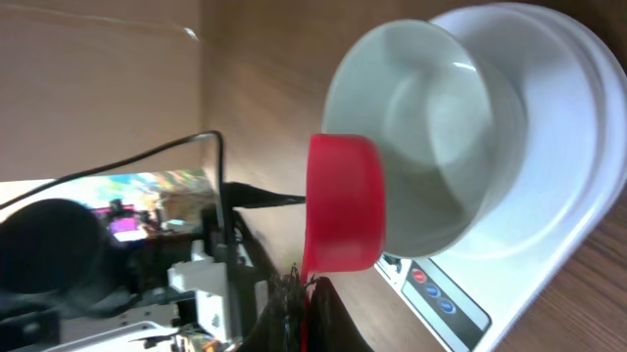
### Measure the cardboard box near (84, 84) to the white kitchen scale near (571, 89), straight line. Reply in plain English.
Looks like 0.963 meters.

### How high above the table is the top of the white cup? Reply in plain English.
It reaches 0.084 meters.

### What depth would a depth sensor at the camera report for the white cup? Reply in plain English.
About 0.182 meters from the camera.

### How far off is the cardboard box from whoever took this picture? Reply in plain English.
Close to 0.790 meters.

